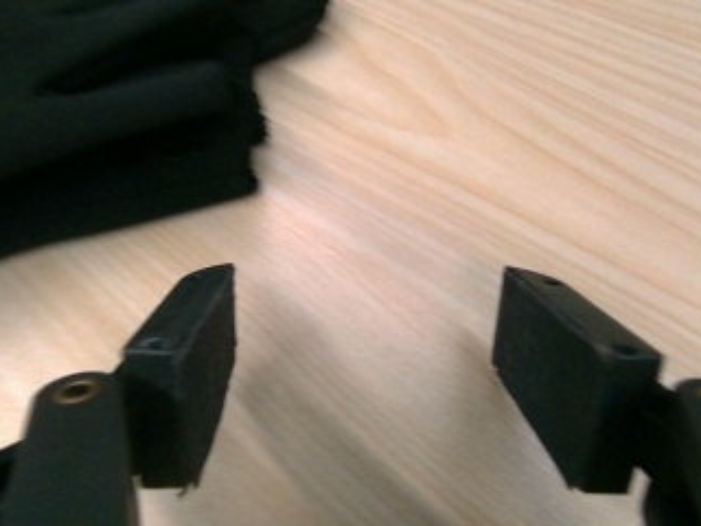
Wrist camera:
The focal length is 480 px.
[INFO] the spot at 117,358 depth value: 113 millimeters.
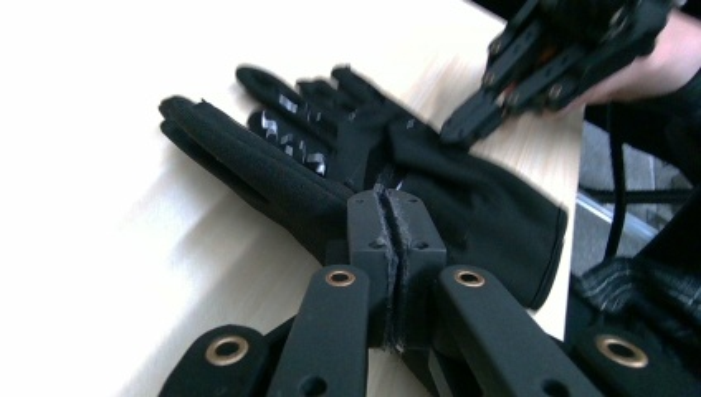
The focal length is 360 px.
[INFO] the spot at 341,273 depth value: 74 millimeters.
